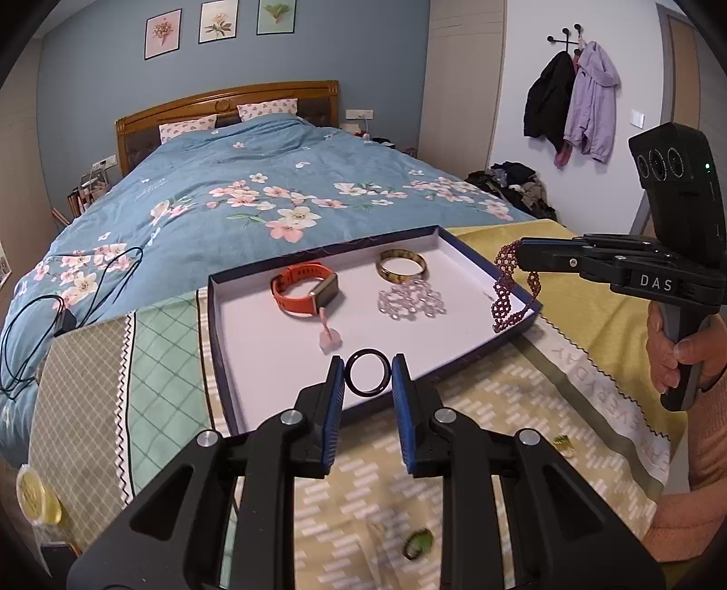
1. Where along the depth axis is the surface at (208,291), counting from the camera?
Maybe 23.9 centimeters.
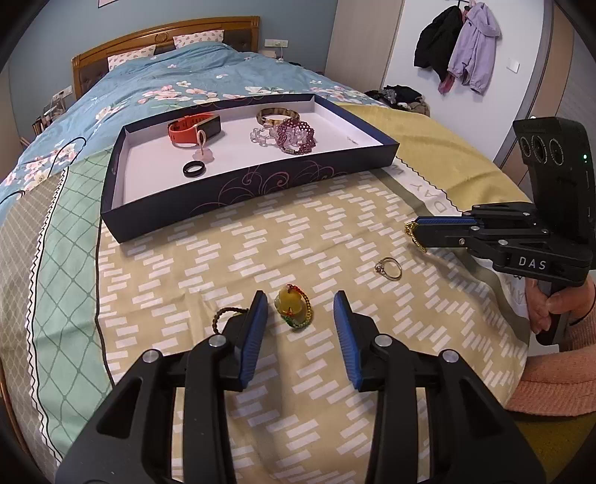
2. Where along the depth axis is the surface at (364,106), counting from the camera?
Maybe 39.0 centimeters.
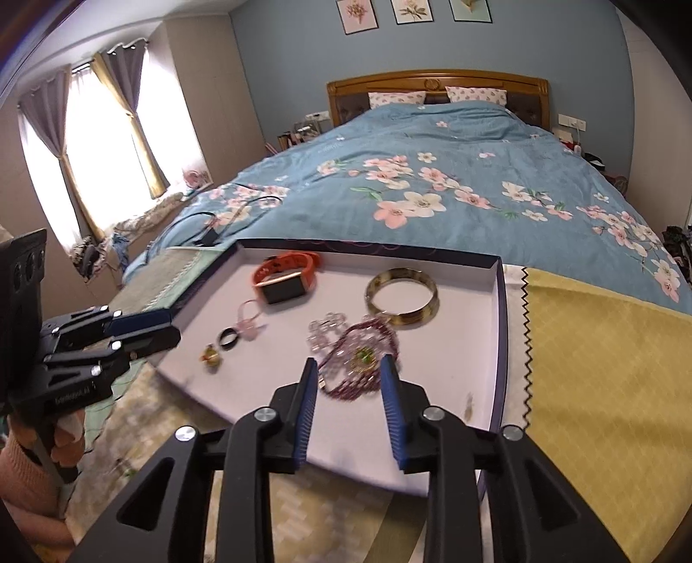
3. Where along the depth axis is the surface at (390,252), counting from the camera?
Maybe 24.2 centimeters.
